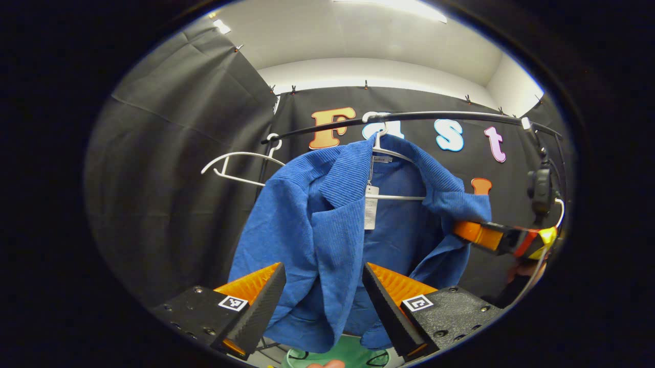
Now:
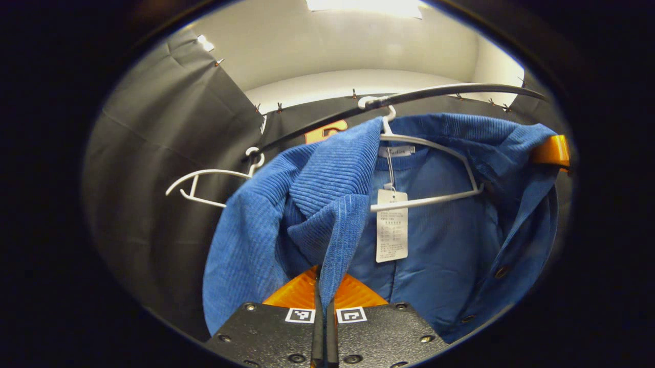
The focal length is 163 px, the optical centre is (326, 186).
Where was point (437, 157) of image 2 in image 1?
[406, 167]
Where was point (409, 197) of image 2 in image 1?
[380, 191]
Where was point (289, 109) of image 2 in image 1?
[302, 92]
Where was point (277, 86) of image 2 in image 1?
[291, 67]
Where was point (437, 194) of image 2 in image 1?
[400, 194]
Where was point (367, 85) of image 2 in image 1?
[380, 76]
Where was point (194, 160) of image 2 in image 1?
[214, 138]
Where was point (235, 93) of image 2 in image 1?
[252, 76]
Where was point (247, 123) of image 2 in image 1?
[262, 103]
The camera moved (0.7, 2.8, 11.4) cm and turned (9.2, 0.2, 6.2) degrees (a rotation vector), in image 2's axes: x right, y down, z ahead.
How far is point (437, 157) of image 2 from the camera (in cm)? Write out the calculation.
In image 1: (406, 167)
Lens distortion: too large to triangulate
Depth by eye ≈ 17.6 cm
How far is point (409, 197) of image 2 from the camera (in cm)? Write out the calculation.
In image 1: (380, 191)
Lens distortion: too large to triangulate
Depth by eye ≈ 18.1 cm
